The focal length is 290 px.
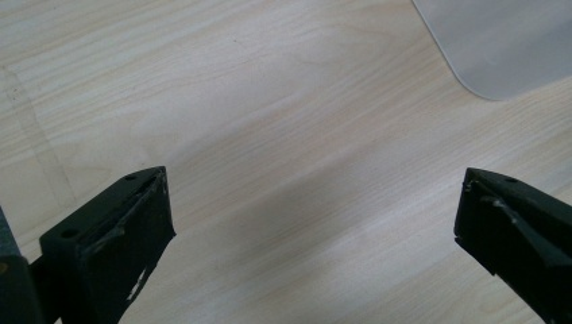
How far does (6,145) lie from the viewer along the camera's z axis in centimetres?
16.2

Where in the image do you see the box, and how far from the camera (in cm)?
(498, 46), 18.4 cm

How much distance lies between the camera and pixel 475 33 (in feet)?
0.603

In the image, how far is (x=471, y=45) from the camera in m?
0.183

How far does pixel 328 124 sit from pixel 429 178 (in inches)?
2.66

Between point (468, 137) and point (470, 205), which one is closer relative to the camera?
point (470, 205)

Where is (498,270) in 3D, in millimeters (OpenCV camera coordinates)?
(55, 28, 75)

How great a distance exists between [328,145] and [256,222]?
0.060m

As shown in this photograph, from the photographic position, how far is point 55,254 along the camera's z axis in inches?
2.23

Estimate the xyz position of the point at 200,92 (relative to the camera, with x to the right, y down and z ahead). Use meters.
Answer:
(-0.050, -0.041, 0.171)

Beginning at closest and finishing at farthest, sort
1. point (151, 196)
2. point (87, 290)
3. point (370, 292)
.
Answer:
point (87, 290) → point (151, 196) → point (370, 292)

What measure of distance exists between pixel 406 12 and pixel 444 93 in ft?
0.185

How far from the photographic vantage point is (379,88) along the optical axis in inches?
6.95

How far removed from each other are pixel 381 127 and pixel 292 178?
6.1 centimetres

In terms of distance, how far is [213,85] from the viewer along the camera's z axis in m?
0.171

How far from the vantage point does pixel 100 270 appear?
0.200 ft

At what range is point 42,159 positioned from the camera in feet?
0.531

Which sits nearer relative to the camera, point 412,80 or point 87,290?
point 87,290
